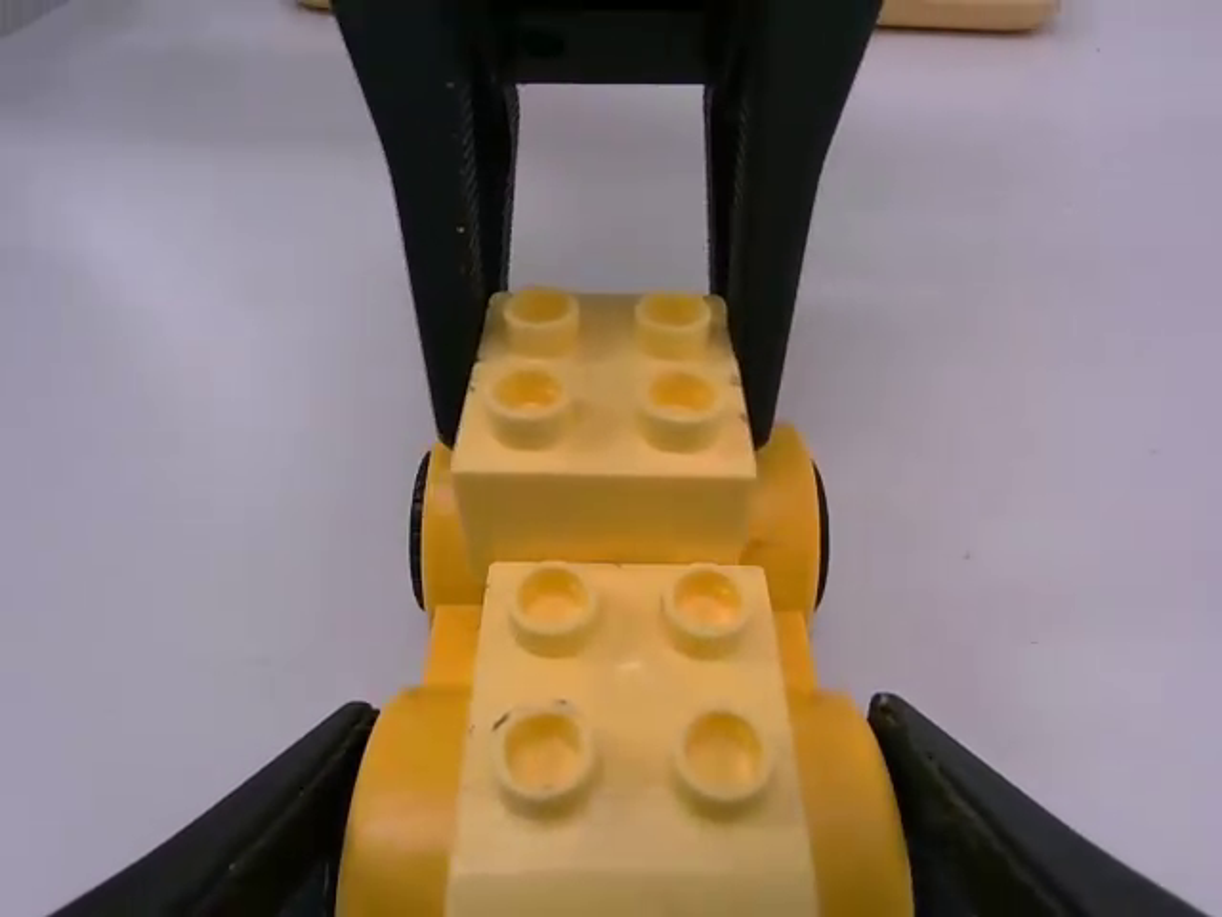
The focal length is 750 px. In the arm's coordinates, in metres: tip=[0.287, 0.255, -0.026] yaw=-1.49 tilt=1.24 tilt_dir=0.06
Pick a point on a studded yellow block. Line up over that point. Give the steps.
Studded yellow block: pixel (608, 505)
Going straight down, the gripper lands at: (618, 741)
Offset right in the image ≈ -0.002 m
Offset up in the image ≈ 0.014 m
Image right, in the arm's axes = (cos(yaw), sin(yaw)) = (cos(-1.49), sin(-1.49)) = (0.081, -0.997)
Image up, in the arm's axes = (-sin(yaw), cos(yaw)) = (0.997, 0.081)
Move = offset right × image right + offset up × image up = -0.002 × (0.081, -0.997) + 0.014 × (0.997, 0.081) = (0.014, 0.003) m
Goal = tip + move = (0.287, 0.255) + (0.014, 0.003) = (0.301, 0.258) m
Length of the move = √(0.014² + 0.003²) = 0.014 m
Lined up before moving (within 0.02 m)? 0.014 < 0.02, so yes
